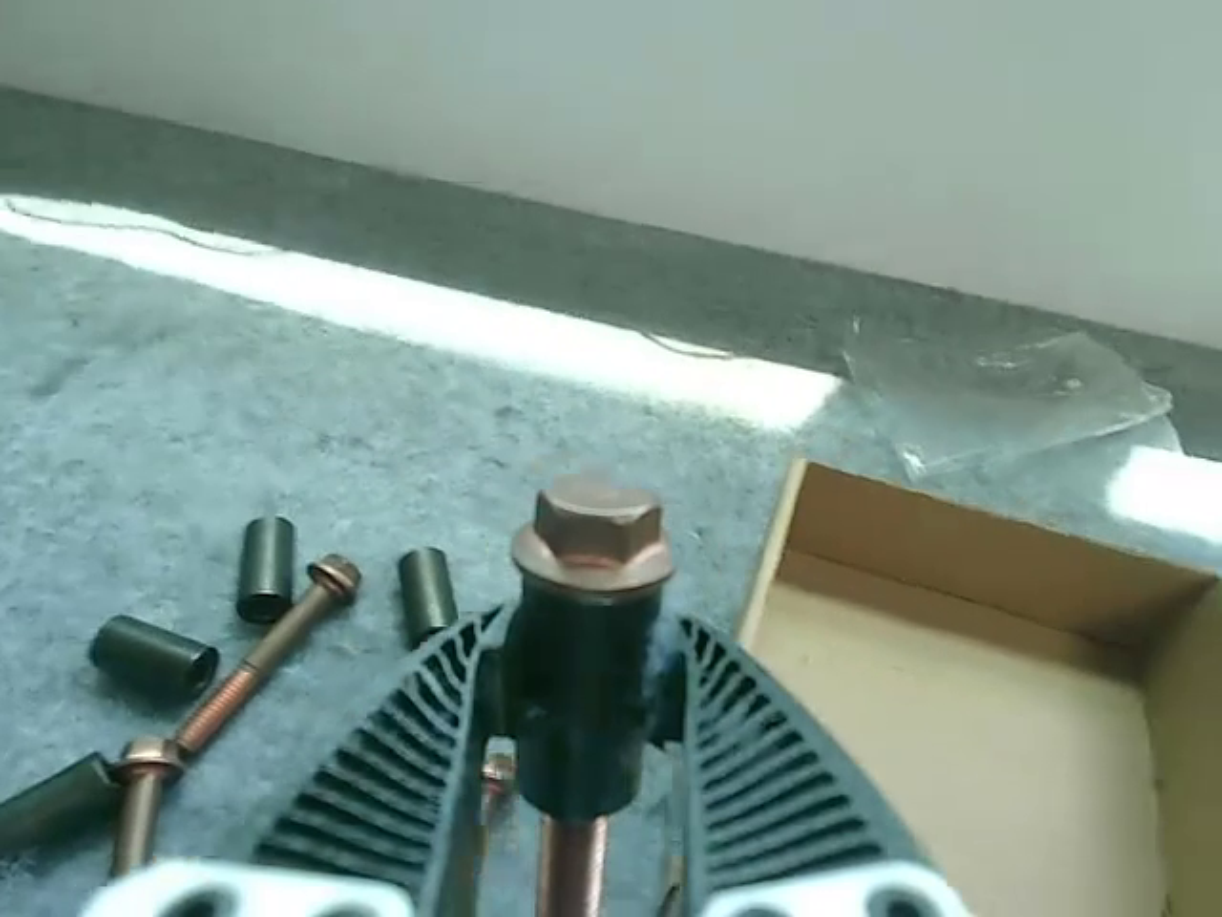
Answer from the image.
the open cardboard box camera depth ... 29.9 centimeters
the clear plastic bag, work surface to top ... 2.7 centimeters
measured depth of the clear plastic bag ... 40.6 centimeters
